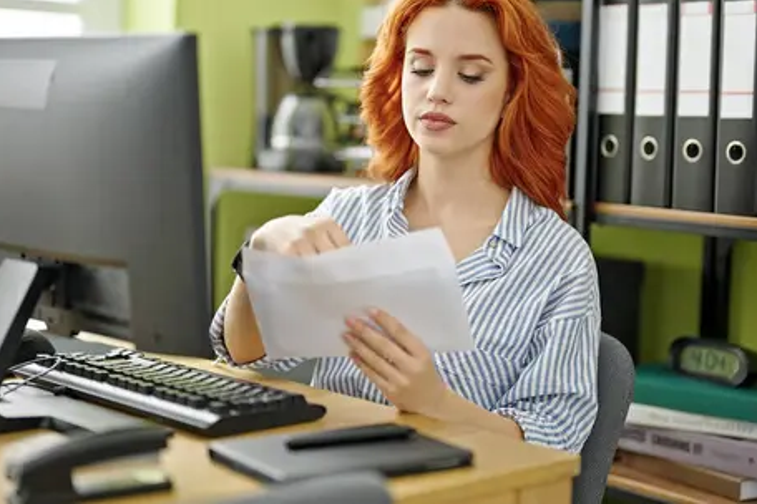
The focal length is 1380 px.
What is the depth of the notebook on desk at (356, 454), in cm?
122.1
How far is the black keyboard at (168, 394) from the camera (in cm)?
142.0
